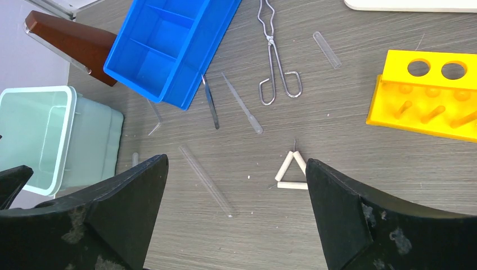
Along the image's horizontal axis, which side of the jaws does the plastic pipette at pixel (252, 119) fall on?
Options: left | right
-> right
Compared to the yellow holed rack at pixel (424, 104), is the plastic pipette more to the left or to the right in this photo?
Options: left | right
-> left
